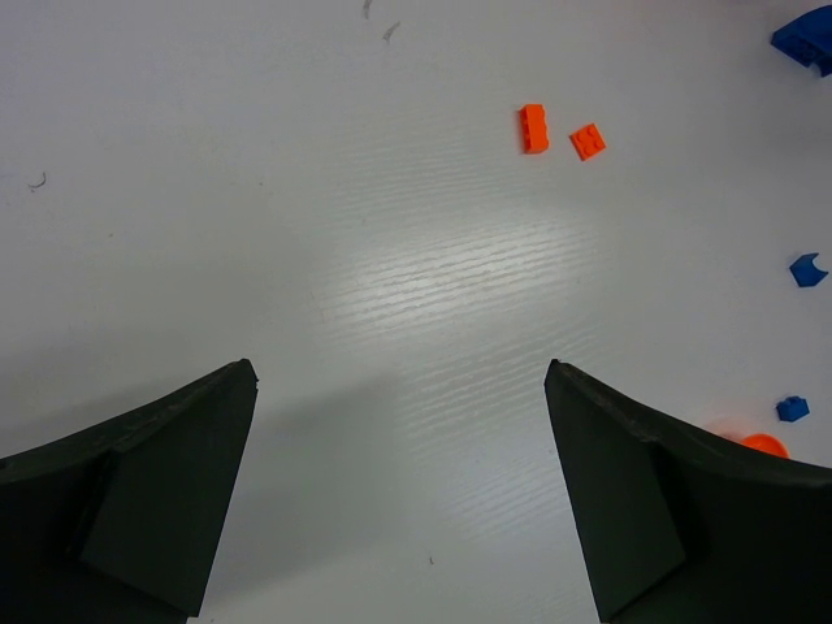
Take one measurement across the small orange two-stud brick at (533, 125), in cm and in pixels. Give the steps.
Physical size ≈ 2.6 cm
Opposite edges: (530, 104), (537, 153)
Size in pixels = √((537 − 530)² + (153 − 104)²) = 49 px
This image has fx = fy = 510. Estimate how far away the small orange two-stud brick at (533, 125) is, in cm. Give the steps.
Distance = focal length × physical size / size in pixels = 510 × 2.6 / 49 = 27.1 cm
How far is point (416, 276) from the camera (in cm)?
24.9
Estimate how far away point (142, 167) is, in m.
0.216
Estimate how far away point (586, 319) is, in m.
0.275
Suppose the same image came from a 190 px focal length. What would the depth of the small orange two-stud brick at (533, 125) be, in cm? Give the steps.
Distance = focal length × physical size / size in pixels = 190 × 2.6 / 49 = 10.1 cm
